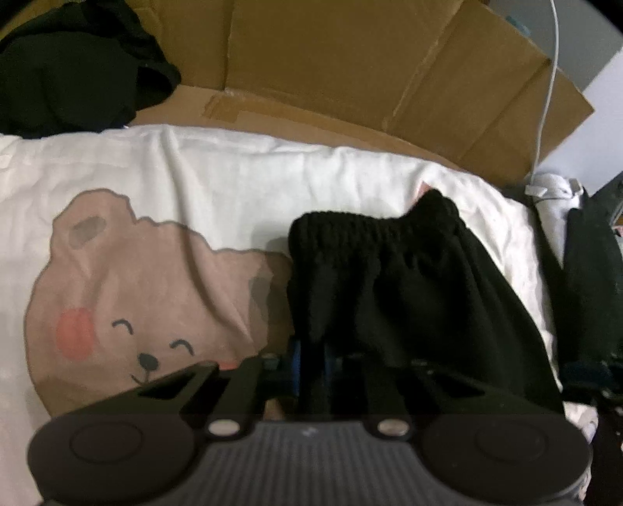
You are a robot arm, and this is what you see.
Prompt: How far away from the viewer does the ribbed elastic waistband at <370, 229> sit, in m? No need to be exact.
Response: Looking through the camera, the ribbed elastic waistband at <370, 229> is about 0.18 m away.

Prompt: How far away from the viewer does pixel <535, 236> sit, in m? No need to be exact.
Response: Looking through the camera, pixel <535, 236> is about 0.31 m away.

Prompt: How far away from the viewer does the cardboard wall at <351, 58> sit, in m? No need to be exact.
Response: Looking through the camera, the cardboard wall at <351, 58> is about 0.24 m away.

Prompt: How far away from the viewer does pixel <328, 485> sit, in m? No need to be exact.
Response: Looking through the camera, pixel <328, 485> is about 0.04 m away.

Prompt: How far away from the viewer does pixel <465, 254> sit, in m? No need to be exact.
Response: Looking through the camera, pixel <465, 254> is about 0.18 m away.

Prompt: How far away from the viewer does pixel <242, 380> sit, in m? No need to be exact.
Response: Looking through the camera, pixel <242, 380> is about 0.08 m away.

